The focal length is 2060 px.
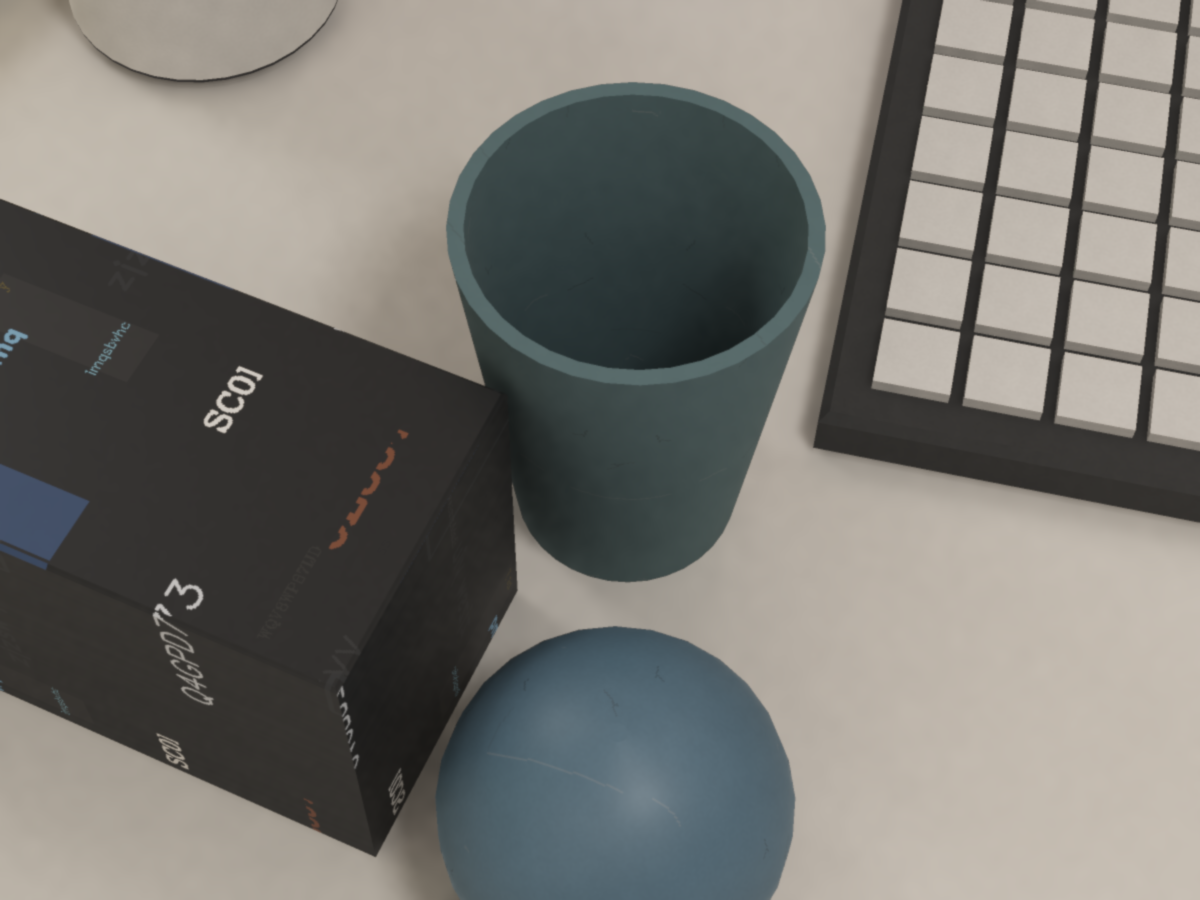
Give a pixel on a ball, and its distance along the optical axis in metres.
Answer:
[615,777], 0.331 metres

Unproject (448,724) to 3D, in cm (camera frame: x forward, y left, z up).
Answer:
(40.3, 3.0, -5.4)

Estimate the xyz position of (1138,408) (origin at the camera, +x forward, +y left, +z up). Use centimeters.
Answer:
(42.6, -11.1, 0.9)

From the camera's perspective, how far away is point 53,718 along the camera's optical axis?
0.403m

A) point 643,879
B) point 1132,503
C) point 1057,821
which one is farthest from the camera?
point 1132,503

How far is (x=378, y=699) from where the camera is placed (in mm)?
349

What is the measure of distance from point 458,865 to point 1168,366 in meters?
0.187

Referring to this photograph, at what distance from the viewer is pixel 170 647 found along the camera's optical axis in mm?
341

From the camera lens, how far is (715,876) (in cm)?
33.5

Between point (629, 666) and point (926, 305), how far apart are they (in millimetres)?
130

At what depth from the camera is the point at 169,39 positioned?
470mm

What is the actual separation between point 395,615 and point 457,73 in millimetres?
190

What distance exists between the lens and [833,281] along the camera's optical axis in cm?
45.9

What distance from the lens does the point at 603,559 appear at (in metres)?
0.410

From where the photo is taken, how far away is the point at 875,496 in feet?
1.413

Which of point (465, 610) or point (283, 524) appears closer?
point (283, 524)

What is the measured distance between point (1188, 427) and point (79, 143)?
0.842 feet

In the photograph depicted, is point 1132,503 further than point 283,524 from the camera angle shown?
Yes
